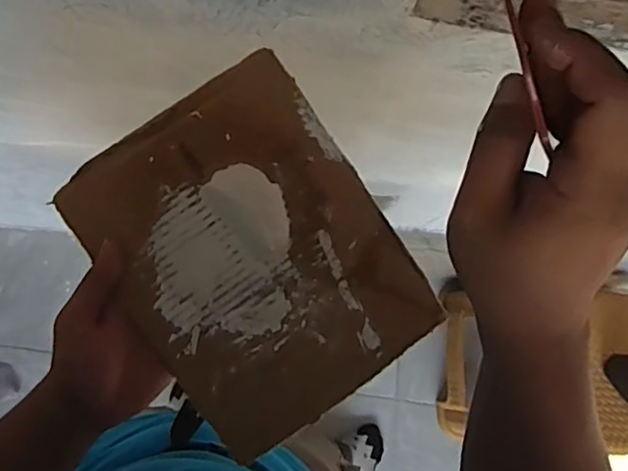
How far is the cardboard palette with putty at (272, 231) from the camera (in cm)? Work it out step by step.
Opposite edges: (157, 113), (349, 396)
True size ≈ 24.5 cm
Apparent size = √((349 - 157)² + (396 - 113)²) = 342 px
Focal length ≈ 580 px
Distance from the camera = focal length · true size / apparent size = 580 · 24.5 / 342 = 41.5 cm
